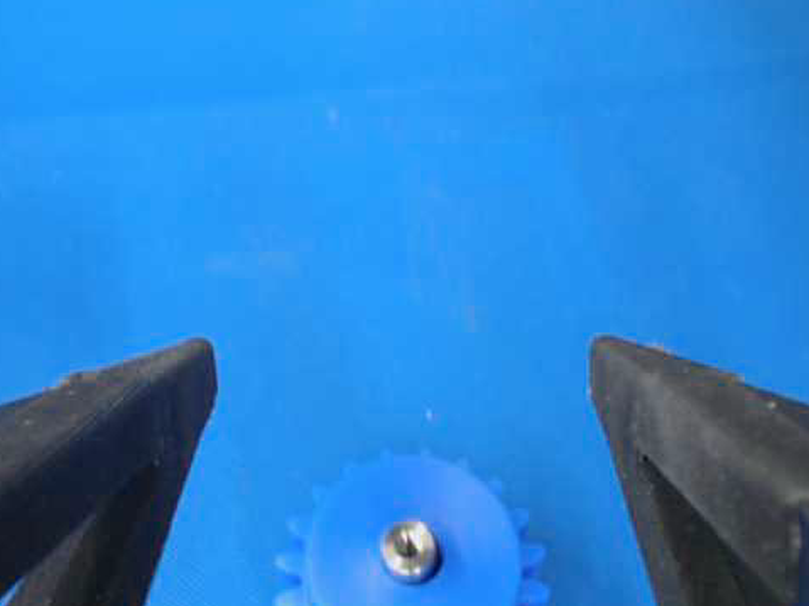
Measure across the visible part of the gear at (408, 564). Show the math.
Real size ≈ 6.2 cm
Opposite edges: (277, 566), (542, 563)
Size in pixels = sqrt((542 - 277)^2 + (566 - 563)^2) = 265 px
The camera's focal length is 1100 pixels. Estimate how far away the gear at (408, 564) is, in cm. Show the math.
Depth = focal length * real size / size in pixels = 1100 * 6.2 / 265 = 25.7 cm
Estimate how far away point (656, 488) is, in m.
0.140
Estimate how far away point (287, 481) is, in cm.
29.6
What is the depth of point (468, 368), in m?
0.316
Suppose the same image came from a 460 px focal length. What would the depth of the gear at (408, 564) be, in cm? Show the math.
Depth = focal length * real size / size in pixels = 460 * 6.2 / 265 = 10.8 cm
